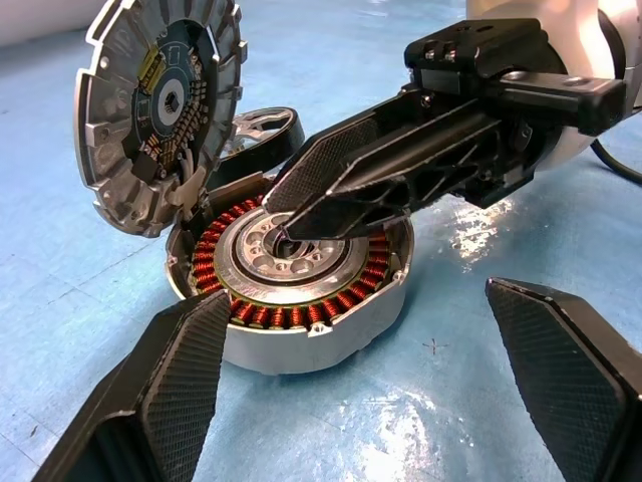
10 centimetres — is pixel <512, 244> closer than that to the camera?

no

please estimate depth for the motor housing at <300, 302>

13.3 centimetres

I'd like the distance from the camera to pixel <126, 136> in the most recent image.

10.6 centimetres

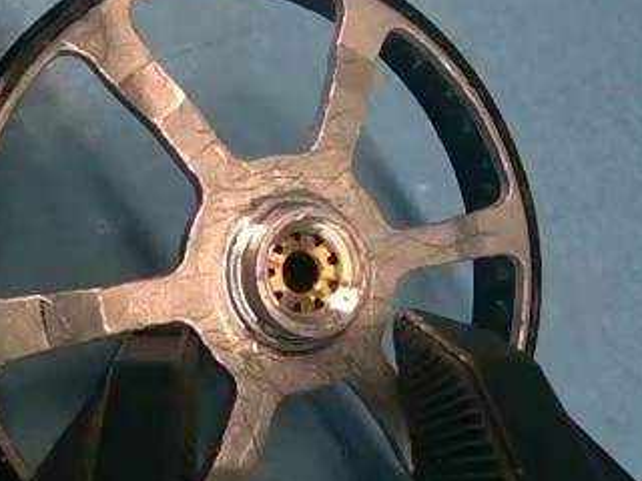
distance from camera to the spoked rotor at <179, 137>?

10.0 centimetres

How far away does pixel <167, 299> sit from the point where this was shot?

9.7 centimetres

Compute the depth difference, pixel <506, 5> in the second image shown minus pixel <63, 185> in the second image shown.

7.8 centimetres

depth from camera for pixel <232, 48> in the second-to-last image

14.1 centimetres

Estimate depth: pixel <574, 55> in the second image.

20.8 centimetres

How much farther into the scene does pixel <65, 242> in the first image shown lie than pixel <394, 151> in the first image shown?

9.6 centimetres

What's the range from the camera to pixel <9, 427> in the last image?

10.8 centimetres

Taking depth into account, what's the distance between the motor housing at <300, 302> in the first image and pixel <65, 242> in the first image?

15.1 centimetres

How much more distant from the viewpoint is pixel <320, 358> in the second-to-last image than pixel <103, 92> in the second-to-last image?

4.0 centimetres

